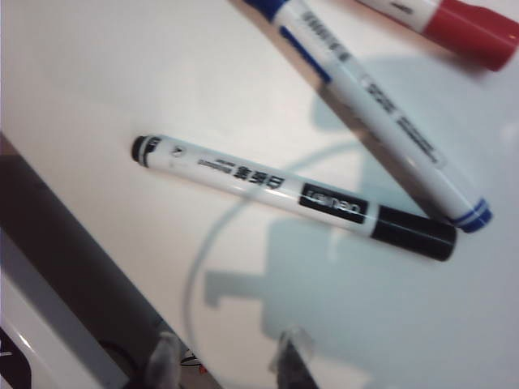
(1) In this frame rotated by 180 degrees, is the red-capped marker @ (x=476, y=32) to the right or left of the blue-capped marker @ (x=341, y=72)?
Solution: left
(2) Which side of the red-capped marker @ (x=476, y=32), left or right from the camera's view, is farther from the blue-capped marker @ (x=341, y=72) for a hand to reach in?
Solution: right
